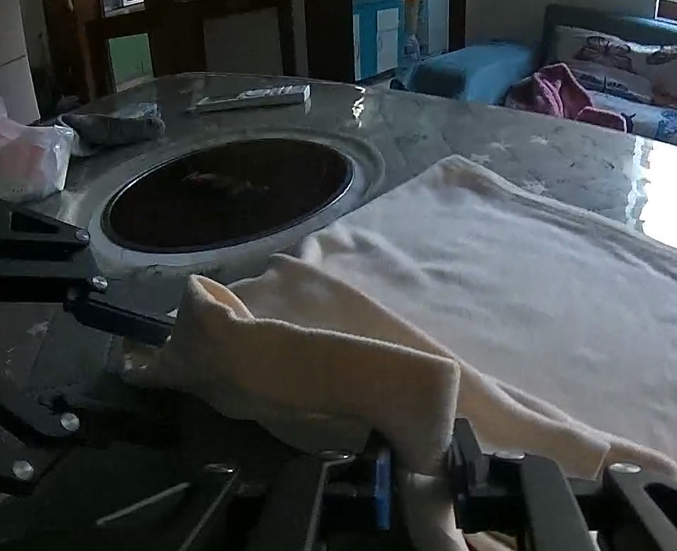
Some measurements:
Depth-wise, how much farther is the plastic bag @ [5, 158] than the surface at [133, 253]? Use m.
0.093 m
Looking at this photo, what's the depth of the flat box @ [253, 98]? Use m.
0.668 m
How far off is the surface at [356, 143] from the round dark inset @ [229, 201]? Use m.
0.155 m
